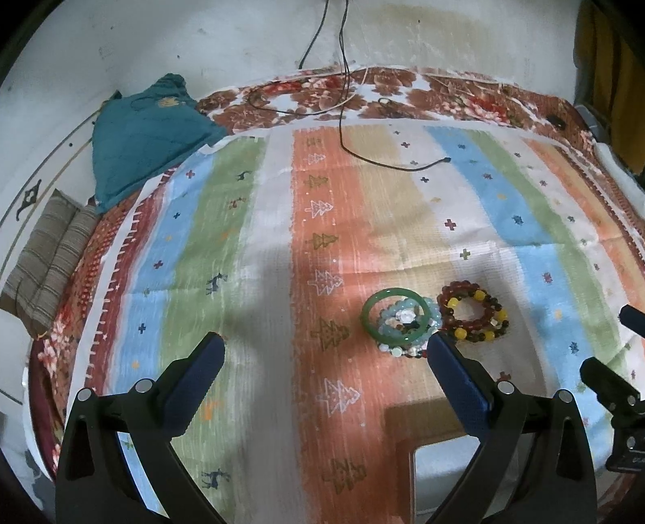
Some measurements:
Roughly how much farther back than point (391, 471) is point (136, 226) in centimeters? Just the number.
24.0
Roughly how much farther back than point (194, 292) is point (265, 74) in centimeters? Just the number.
38.4
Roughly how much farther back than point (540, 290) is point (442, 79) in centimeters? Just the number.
36.9
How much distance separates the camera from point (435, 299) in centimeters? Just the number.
27.1
